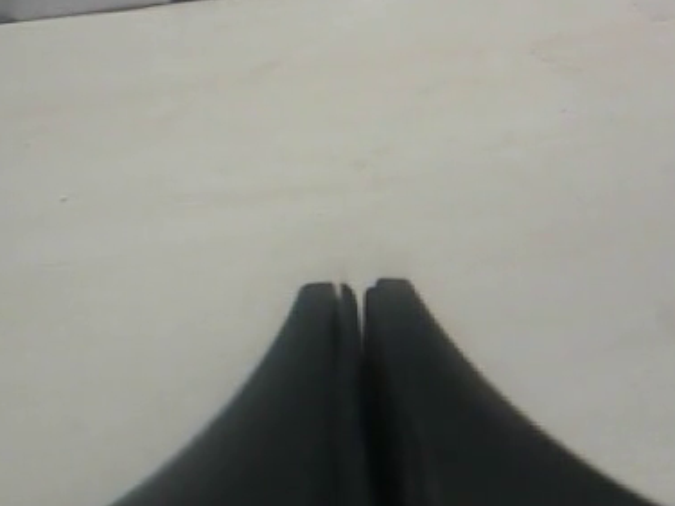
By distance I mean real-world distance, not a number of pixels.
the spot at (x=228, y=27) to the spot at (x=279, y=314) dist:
294 mm
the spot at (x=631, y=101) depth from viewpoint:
499 mm
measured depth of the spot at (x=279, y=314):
396 mm
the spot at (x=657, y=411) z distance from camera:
339 mm
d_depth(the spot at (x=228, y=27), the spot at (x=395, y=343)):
519 mm
